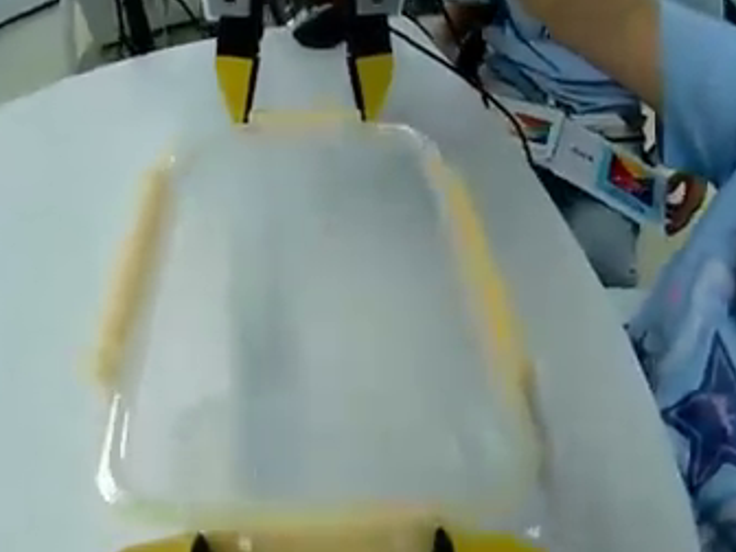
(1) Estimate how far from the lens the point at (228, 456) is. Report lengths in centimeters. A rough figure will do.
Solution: 17 centimeters
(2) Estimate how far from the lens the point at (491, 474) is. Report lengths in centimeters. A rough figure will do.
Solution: 17 centimeters
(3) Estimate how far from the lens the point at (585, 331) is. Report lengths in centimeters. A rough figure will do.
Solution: 26 centimeters
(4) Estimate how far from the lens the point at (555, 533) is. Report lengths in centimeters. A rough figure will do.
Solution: 19 centimeters
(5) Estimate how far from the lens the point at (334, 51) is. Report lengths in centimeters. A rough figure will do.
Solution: 47 centimeters
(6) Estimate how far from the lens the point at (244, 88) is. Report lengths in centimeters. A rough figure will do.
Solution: 22 centimeters
